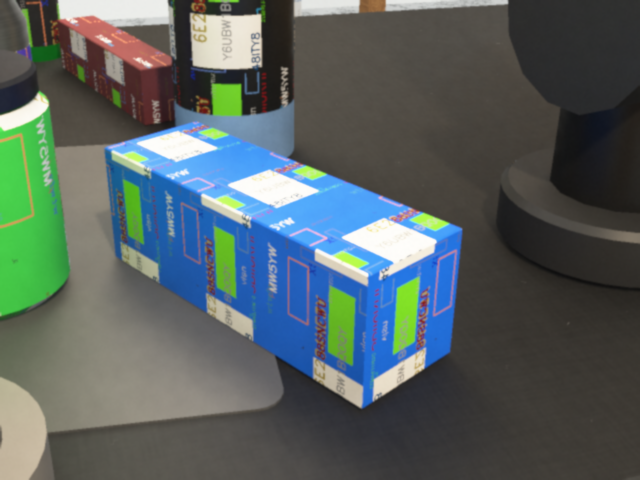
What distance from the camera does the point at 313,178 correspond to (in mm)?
431

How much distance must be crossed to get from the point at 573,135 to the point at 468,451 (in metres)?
0.211

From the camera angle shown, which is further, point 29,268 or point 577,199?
point 577,199

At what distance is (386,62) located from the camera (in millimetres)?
874

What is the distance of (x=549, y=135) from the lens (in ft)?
2.267

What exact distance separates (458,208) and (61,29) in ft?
1.487

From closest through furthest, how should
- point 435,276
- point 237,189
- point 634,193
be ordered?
1. point 435,276
2. point 237,189
3. point 634,193

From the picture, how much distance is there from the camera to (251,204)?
40.3cm

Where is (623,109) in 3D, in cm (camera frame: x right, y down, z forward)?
(16.1, -6.9, 45.8)

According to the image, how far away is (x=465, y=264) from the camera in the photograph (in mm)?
498

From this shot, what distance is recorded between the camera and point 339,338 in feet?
1.217

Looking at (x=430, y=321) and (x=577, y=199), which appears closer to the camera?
(x=430, y=321)

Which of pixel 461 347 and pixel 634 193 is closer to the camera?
pixel 461 347

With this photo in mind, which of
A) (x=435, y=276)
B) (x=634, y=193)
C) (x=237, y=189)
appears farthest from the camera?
(x=634, y=193)

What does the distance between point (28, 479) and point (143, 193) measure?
18.5cm

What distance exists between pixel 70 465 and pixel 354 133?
0.406m

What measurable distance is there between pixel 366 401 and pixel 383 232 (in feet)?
0.243

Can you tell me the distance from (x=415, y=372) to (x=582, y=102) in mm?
171

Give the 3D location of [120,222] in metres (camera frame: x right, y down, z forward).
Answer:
(-0.111, -0.010, 0.479)

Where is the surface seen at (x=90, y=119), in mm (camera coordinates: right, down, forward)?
(-188, -99, 708)

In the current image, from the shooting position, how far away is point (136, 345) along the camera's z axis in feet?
1.369

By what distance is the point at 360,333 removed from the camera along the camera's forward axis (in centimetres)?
36.0

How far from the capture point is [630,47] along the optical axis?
417mm
